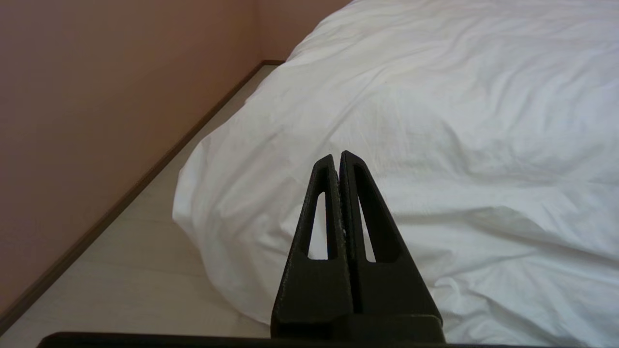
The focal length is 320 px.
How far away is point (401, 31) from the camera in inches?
32.74

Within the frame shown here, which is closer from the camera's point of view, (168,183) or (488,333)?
(488,333)

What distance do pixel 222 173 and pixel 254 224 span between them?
10.7cm

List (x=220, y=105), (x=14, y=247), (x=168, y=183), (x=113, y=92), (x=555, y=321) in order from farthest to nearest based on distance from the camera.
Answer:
(x=220, y=105), (x=168, y=183), (x=113, y=92), (x=14, y=247), (x=555, y=321)

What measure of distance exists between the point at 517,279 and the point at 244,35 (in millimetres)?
2447

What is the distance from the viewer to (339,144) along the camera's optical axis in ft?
1.59

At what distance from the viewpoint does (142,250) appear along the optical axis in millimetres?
1020

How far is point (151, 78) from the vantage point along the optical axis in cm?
132.7

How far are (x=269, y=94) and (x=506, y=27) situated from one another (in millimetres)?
773

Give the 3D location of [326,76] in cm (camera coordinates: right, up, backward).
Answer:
(2.6, 17.6, -54.9)

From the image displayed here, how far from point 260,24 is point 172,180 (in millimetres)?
1923

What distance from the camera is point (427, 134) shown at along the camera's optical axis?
46.0cm

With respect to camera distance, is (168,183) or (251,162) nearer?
(251,162)

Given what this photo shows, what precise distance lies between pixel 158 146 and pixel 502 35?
1.35 m

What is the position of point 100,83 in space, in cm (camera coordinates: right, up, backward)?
(-72.0, 32.0, -106.2)

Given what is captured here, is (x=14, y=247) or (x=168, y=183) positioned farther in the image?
(x=168, y=183)

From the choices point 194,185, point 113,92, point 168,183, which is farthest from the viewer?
point 168,183

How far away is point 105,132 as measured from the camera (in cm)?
109.4

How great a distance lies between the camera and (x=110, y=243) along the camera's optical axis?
1048mm

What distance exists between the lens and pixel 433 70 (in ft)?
1.86

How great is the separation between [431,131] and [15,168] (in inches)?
39.59

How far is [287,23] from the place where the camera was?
106.30 inches

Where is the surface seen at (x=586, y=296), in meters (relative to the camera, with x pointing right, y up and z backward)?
(0.373, -0.162, -0.420)
